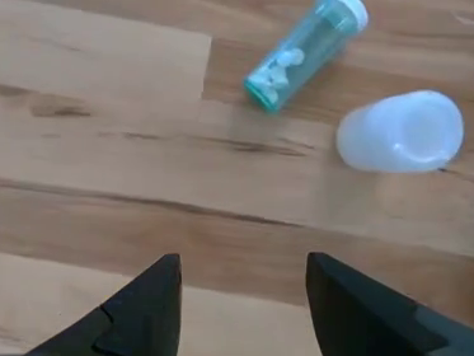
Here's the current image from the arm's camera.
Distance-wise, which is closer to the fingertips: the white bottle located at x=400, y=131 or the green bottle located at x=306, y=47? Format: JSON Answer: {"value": "white bottle"}
